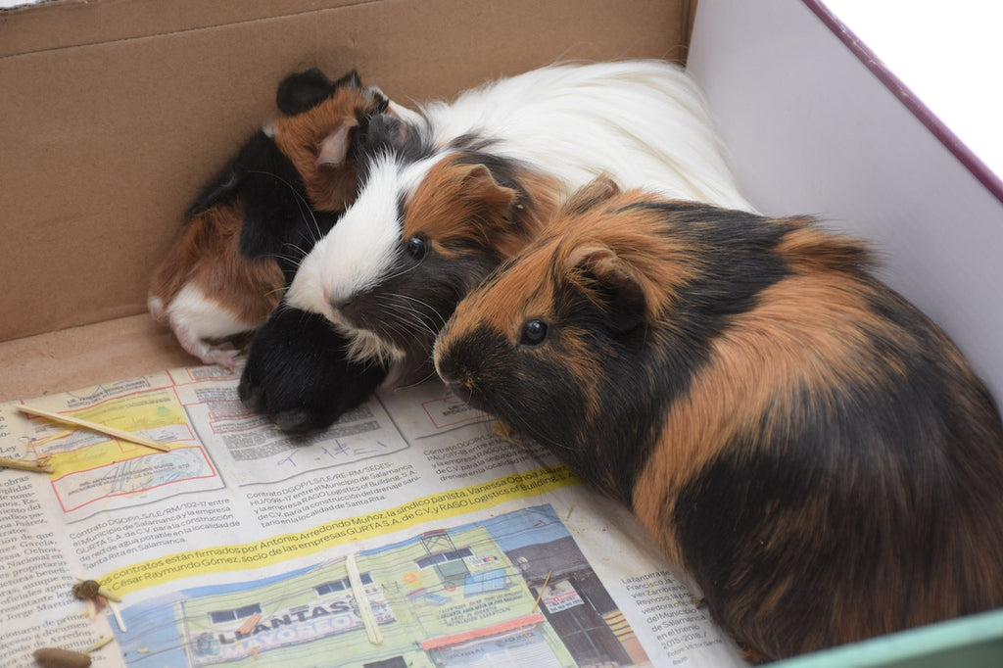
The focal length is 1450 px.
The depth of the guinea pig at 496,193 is 50.5 cm.
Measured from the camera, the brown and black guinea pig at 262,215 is 56.2 cm away.
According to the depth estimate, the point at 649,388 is 45.9 cm from the camera.
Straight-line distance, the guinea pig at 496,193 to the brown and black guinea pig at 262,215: 10.7 cm.
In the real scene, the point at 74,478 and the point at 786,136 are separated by 29.4 cm, point to point.
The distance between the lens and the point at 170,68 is 56.1 cm.
